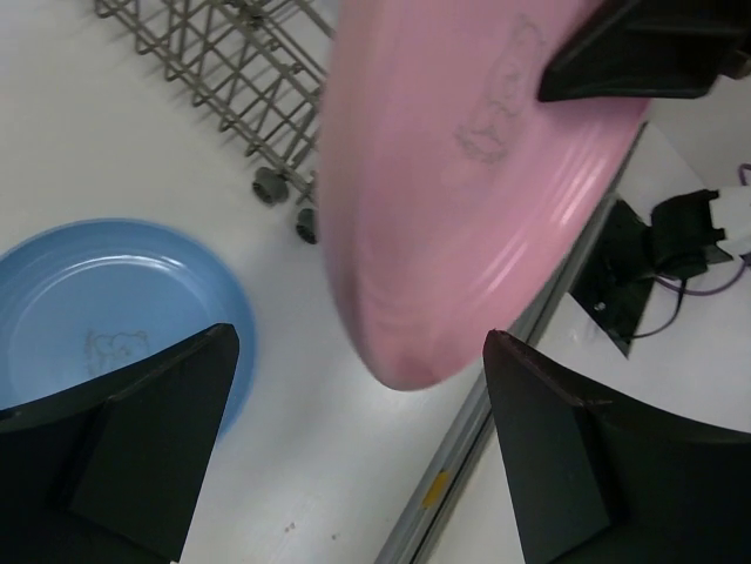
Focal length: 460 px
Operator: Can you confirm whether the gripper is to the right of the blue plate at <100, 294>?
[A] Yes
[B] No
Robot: [A] Yes
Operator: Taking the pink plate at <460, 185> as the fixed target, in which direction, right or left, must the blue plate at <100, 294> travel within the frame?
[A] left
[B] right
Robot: [B] right
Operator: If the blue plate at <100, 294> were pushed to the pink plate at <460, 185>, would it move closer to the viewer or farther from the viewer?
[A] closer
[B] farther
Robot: [A] closer
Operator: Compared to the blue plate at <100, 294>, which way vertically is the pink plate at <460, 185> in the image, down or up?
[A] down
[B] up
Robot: [B] up
